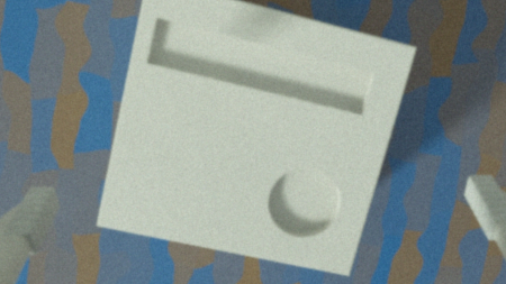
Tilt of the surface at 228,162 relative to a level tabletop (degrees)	0
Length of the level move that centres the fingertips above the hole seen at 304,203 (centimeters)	2.3
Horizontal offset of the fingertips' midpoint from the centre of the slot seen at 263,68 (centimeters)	2.9
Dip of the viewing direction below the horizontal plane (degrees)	77
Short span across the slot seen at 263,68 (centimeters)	1.5
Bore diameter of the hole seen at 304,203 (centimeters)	2.5
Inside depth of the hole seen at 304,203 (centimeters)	0.3
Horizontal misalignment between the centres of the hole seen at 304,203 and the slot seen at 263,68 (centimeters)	4.8
